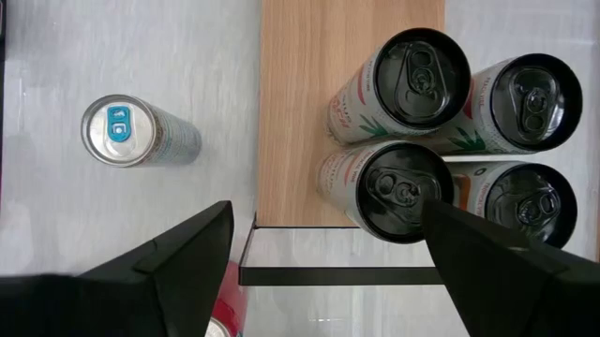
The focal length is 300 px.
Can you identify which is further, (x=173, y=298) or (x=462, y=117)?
(x=462, y=117)

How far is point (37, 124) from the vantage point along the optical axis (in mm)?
331

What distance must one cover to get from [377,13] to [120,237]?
373mm

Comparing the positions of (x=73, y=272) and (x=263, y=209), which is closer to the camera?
(x=263, y=209)

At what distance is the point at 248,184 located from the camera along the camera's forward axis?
352mm

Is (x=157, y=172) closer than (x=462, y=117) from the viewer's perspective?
No

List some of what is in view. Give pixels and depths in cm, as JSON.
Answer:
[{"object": "blue-tabbed can", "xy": [127, 133], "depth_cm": 21.1}, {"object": "rail", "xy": [337, 275], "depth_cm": 17.7}]

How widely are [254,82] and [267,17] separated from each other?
73 mm

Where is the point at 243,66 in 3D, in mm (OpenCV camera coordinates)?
(-65, -117, 349)

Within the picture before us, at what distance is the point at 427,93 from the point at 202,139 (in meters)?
0.258

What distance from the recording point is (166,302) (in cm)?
6.1

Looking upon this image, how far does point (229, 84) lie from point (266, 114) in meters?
0.075

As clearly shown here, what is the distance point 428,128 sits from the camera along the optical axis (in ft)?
0.529

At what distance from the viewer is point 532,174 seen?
0.168 m

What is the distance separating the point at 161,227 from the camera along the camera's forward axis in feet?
1.129

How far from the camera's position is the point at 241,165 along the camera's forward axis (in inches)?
13.82

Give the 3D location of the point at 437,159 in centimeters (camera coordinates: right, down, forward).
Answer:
(7.3, -0.5, 16.1)

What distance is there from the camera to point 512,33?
378 mm
